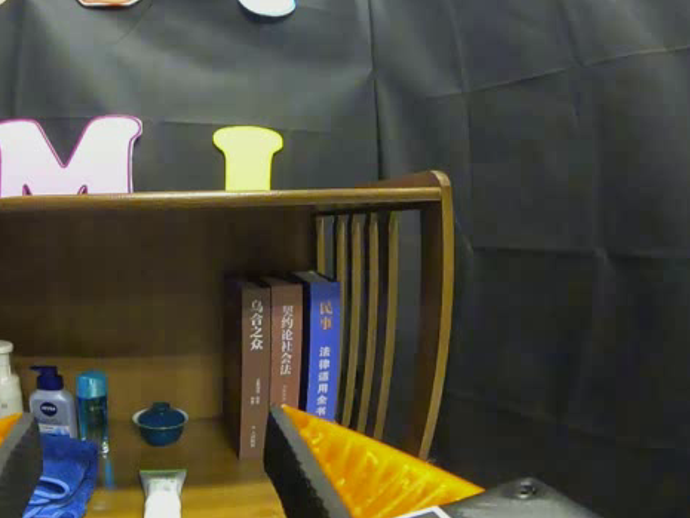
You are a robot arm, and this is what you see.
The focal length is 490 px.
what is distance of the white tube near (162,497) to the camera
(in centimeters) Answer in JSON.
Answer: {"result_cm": 44.2}
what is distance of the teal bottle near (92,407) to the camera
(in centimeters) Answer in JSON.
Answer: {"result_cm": 52.6}
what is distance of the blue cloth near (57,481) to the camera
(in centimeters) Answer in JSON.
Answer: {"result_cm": 36.9}
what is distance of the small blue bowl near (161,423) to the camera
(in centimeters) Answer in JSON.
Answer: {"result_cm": 57.8}
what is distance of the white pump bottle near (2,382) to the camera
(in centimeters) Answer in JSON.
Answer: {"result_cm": 48.0}
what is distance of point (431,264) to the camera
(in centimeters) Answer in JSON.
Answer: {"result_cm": 47.1}
